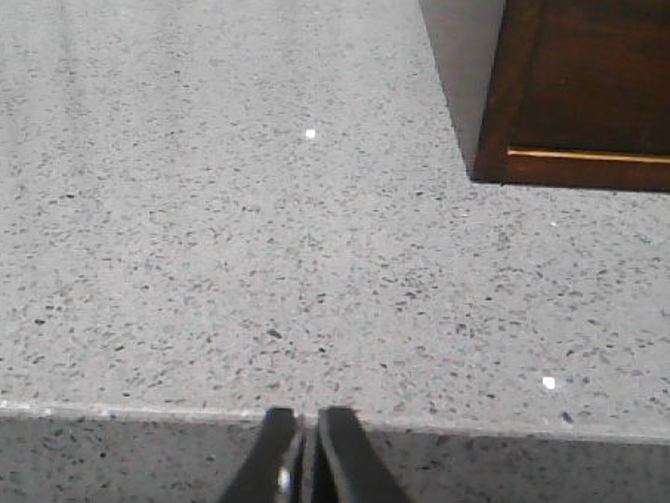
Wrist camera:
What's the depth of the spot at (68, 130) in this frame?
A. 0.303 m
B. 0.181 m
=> A
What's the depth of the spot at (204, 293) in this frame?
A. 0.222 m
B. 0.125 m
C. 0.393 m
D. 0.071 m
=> A
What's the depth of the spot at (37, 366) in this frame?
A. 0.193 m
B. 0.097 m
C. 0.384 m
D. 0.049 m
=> A
